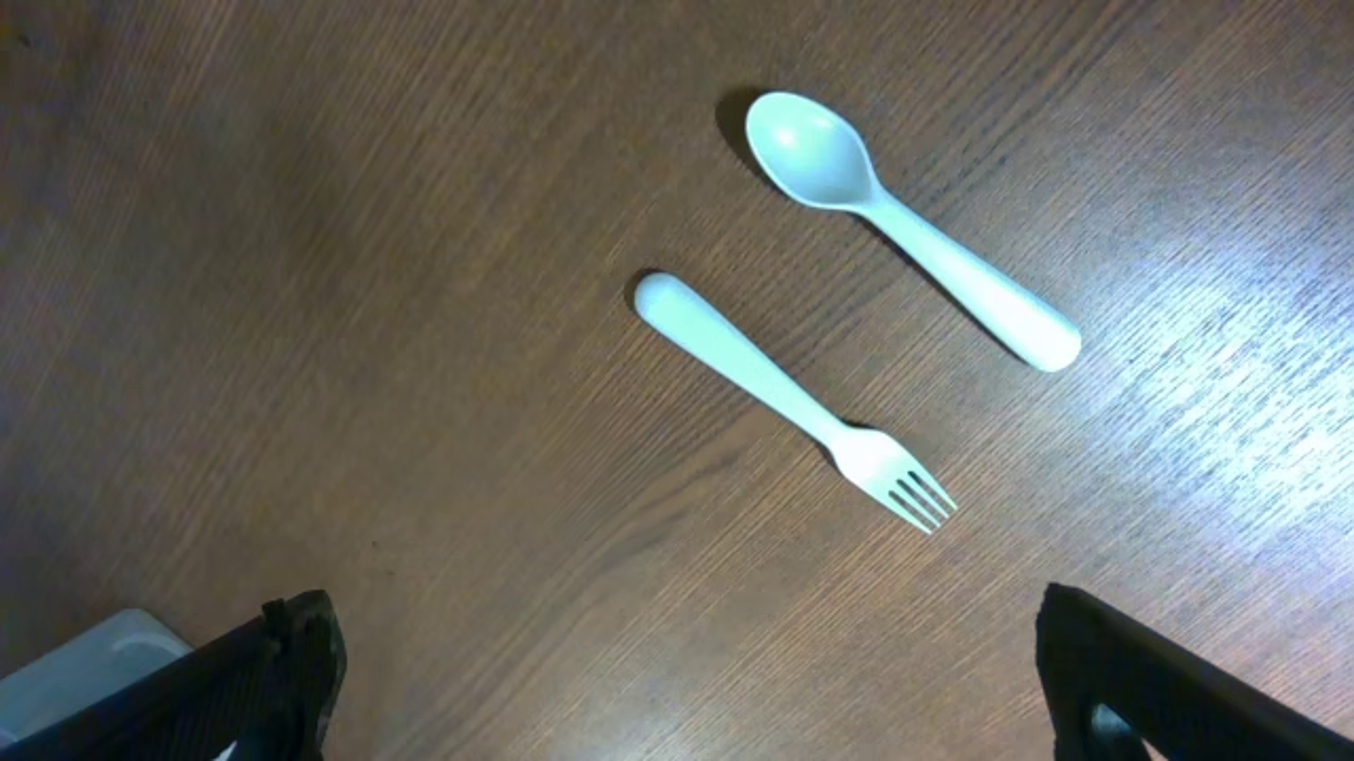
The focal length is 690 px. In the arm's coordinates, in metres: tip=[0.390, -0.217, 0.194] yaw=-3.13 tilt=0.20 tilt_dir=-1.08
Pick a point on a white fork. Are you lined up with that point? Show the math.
White fork: pixel (872, 457)
Where the gripper would land: (719, 347)
Error right in the picture ≈ 0.066 m
Error up in the picture ≈ -0.048 m
Picture right, in the arm's axes = (cos(yaw), sin(yaw)) = (cos(-3.13), sin(-3.13)) = (-1.000, -0.012)
Picture up, in the arm's axes = (-sin(yaw), cos(yaw)) = (0.012, -1.000)
Move = error right × picture right + error up × picture up = 0.066 × (-1.000, -0.012) + (-0.048) × (0.012, -1.000) = (-0.067, 0.047) m
Target = tip + move = (0.390, -0.217) + (-0.067, 0.047) = (0.323, -0.170) m
Distance to move = √((-0.067)² + 0.047²) = 0.082 m
Lined up (within 0.02 m)? 0.082 ≥ 0.02, so no
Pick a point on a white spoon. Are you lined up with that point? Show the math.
White spoon: pixel (807, 144)
Where the gripper would land: (719, 347)
Error right in the picture ≈ 0.032 m
Error up in the picture ≈ 0.079 m
Picture right, in the arm's axes = (cos(yaw), sin(yaw)) = (cos(-3.13), sin(-3.13)) = (-1.000, -0.012)
Picture up, in the arm's axes = (-sin(yaw), cos(yaw)) = (0.012, -1.000)
Move = error right × picture right + error up × picture up = 0.032 × (-1.000, -0.012) + 0.079 × (0.012, -1.000) = (-0.031, -0.079) m
Target = tip + move = (0.390, -0.217) + (-0.031, -0.079) = (0.359, -0.296) m
Distance to move = √((-0.031)² + (-0.079)²) = 0.085 m
Lined up (within 0.02 m)? 0.085 ≥ 0.02, so no
